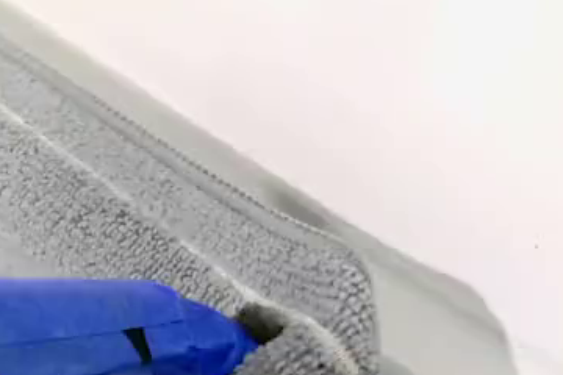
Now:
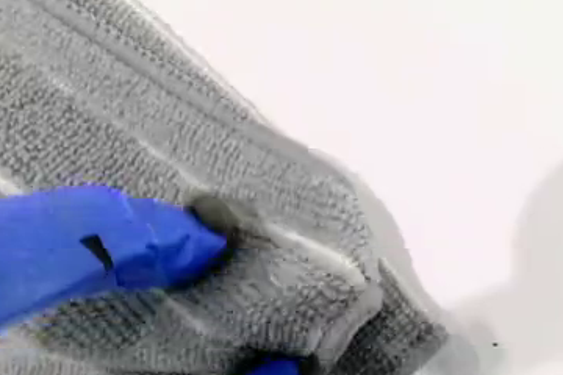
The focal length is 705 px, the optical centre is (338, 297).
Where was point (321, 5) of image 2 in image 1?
out of view
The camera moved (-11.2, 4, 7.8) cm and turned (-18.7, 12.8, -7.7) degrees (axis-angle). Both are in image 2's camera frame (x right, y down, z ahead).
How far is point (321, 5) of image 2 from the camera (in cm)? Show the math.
In image 1: out of view, so can't triangulate
Estimated depth ≈ 14.0 cm
